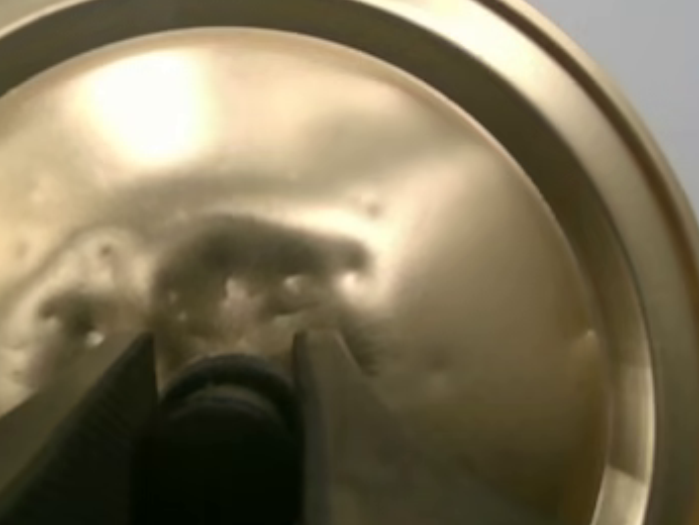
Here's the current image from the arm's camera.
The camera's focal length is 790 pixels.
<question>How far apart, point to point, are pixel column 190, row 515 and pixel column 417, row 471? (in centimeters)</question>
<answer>~4.9 cm</answer>
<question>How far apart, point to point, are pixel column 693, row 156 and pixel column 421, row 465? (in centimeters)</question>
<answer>~31.2 cm</answer>
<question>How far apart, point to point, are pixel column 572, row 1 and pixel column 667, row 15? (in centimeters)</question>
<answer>~4.3 cm</answer>
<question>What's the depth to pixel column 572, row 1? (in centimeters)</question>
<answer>Maybe 35.6 cm.</answer>
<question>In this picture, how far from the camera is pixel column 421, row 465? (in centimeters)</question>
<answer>Roughly 8.3 cm.</answer>
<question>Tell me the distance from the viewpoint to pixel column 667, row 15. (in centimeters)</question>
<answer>35.4 cm from the camera.</answer>
